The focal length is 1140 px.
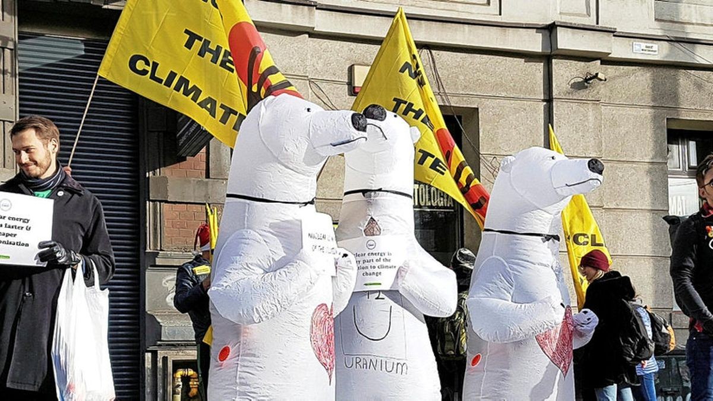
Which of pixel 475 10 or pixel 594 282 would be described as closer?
pixel 594 282

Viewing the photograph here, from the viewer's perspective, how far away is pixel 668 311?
12195 millimetres

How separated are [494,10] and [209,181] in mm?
3602

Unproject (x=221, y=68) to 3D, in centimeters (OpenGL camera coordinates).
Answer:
(-84, 83, -714)

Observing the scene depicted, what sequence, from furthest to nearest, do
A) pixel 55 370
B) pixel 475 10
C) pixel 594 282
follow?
pixel 475 10 → pixel 594 282 → pixel 55 370

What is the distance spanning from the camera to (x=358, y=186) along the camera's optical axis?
6043 mm

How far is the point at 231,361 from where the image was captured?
529cm

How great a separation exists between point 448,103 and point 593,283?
4.00 m

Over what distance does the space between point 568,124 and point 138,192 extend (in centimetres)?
452

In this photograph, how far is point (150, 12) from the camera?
7.00 m

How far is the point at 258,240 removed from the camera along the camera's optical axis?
5.33 metres

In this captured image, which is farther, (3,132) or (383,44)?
(3,132)

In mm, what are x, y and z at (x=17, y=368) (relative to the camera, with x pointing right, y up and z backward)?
(-1480, -732, -4980)

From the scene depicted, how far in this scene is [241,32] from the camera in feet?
22.1

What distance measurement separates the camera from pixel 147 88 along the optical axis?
6.93 metres

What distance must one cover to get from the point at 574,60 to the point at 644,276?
2412mm

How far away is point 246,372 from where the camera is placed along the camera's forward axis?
5238mm

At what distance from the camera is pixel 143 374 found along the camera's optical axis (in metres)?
10.2

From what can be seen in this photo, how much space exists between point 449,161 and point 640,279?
4.87 metres

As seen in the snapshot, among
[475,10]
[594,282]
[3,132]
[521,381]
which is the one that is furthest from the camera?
[475,10]

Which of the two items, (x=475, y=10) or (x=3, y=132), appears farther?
(x=475, y=10)

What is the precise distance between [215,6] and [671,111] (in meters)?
6.91

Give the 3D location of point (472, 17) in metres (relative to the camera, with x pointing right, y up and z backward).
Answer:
(1.19, 1.88, -11.71)
